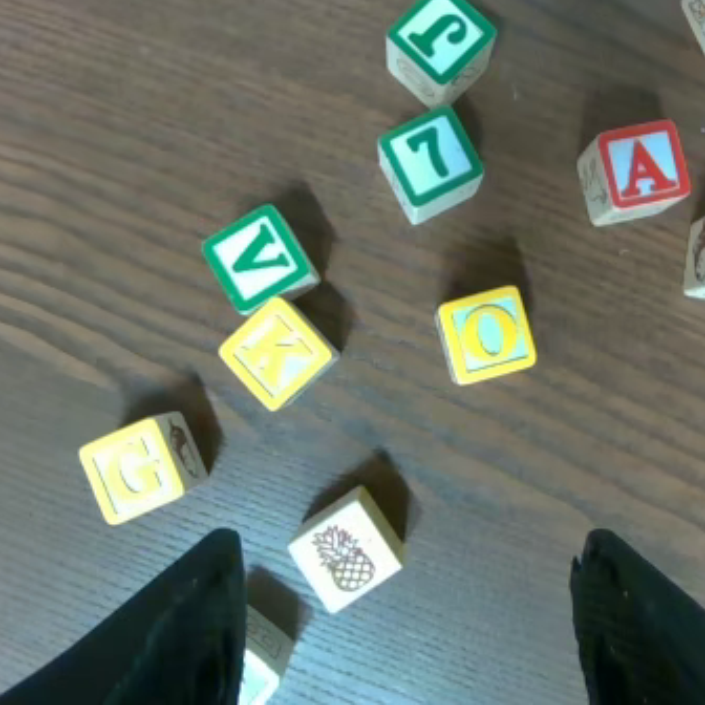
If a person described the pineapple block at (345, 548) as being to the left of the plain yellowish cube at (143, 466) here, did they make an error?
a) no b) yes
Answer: b
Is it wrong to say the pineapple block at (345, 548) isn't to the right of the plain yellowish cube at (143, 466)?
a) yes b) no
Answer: a
